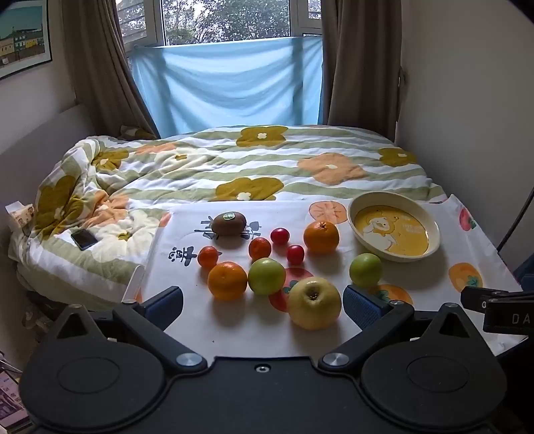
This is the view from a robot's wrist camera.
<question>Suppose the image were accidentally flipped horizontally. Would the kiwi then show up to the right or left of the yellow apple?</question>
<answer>Right</answer>
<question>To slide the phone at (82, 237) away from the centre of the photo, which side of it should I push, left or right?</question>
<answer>Right</answer>
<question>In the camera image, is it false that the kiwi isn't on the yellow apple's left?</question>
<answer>Yes</answer>
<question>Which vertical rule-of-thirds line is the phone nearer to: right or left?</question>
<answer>Left</answer>
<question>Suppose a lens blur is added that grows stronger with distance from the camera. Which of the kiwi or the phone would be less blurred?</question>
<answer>The kiwi</answer>
